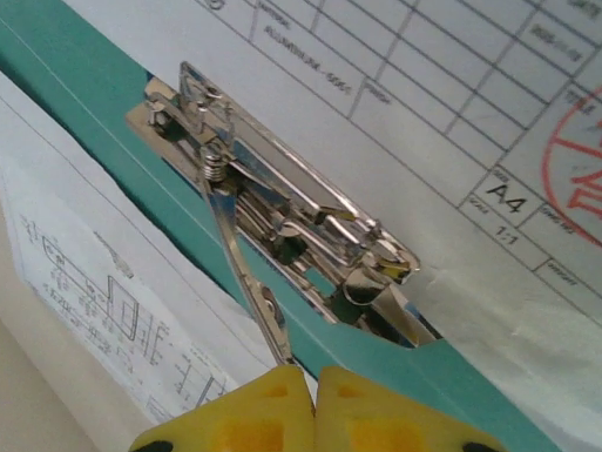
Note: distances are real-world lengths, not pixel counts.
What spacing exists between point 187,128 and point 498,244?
0.08 meters

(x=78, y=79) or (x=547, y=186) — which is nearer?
(x=547, y=186)

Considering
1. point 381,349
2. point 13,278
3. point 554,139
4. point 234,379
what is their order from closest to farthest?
point 554,139 < point 381,349 < point 234,379 < point 13,278

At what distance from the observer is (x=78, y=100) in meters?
0.15

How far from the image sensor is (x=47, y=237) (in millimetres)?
256

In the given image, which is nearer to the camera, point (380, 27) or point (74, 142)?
point (380, 27)

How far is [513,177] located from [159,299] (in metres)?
0.16

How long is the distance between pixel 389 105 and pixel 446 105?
1.0 cm

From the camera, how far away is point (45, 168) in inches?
7.87

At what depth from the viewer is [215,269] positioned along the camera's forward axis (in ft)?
0.50

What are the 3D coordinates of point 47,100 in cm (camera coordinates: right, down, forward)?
(-9.3, -4.6, 17.0)

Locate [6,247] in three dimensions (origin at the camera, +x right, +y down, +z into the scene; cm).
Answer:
(-22.5, 1.6, 35.5)

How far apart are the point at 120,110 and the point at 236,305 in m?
0.07

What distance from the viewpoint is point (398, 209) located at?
0.291 feet

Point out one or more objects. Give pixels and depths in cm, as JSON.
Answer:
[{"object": "stamped sheet", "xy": [525, 85], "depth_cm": 6.4}, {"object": "teal card", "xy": [68, 74], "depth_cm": 14.9}]

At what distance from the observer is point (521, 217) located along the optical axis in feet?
0.24

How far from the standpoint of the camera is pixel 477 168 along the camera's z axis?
75 mm

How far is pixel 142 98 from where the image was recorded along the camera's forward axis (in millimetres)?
128
